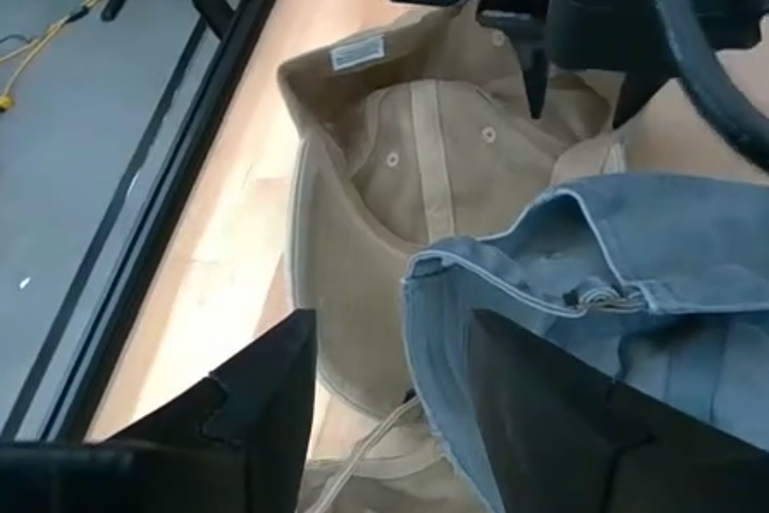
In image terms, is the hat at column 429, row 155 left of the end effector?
nope
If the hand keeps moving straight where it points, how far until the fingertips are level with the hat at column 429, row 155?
Looks like 218 millimeters.
